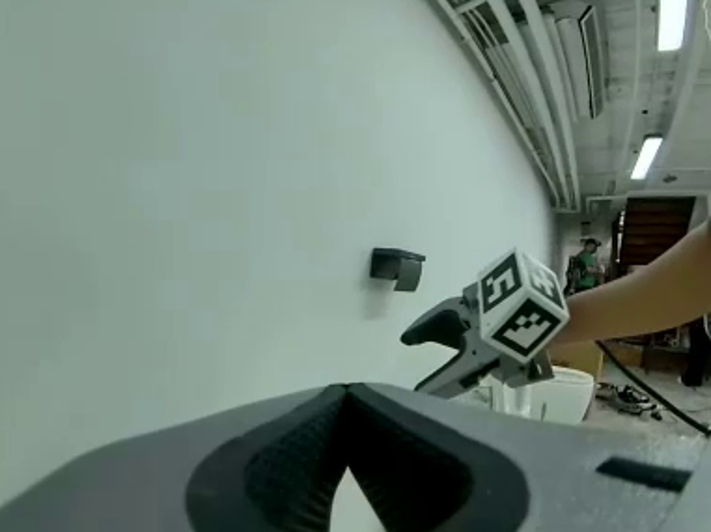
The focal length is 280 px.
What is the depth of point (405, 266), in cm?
89.6
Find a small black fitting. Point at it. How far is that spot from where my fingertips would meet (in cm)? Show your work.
Where the fingertips would meet: at (359, 377), depth: about 11.0 cm
Small black fitting: at (394, 267), depth: about 88.6 cm
Ahead = object depth - fingertip depth = 88.6 - 11.0 = 77.6 cm
Right of the fingertips: about 16.4 cm
Down from the fingertips: about 0.9 cm
Distance = sqrt(ahead^2 + right^2 + down^2) = sqrt(77.6^2 + 16.4^2 + 0.9^2) = 79.3 cm
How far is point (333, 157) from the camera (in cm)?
80.4
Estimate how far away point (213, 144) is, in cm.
56.4
